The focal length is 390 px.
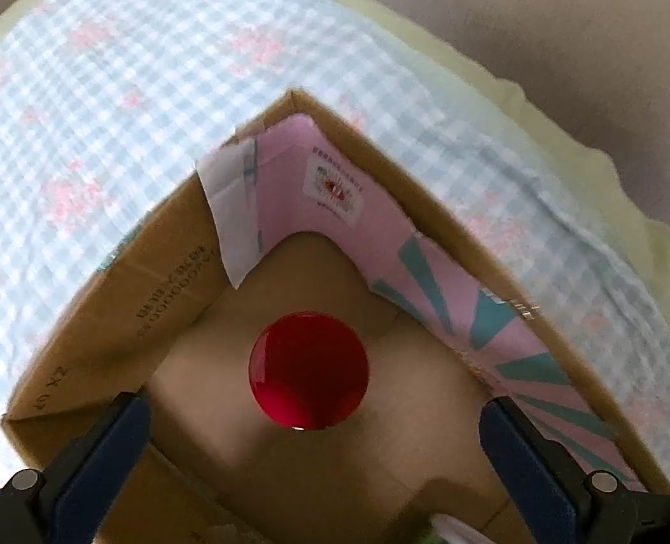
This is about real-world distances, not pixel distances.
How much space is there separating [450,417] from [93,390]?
19.3cm

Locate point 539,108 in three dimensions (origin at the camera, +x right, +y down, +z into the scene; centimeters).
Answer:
(25.2, -20.2, 40.3)

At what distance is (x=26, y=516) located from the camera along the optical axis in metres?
0.045

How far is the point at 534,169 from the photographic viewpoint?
0.779ft

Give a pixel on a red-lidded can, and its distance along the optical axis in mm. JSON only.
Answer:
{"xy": [308, 368], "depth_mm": 156}

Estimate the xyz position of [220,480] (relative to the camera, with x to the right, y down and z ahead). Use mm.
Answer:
(-64, 117, 192)

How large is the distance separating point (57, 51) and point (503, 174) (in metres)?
0.379

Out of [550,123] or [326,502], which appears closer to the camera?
[326,502]

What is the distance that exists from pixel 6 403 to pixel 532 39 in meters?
0.584

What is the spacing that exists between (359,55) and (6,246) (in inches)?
11.45

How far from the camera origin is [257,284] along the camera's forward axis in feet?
0.713

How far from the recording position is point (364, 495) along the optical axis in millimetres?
200

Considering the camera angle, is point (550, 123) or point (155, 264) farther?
point (550, 123)

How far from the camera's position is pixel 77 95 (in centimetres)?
23.4

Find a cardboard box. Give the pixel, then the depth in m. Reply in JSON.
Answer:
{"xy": [107, 343], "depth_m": 0.140}

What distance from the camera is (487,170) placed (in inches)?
9.48

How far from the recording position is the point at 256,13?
0.250m

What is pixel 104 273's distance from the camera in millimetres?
114
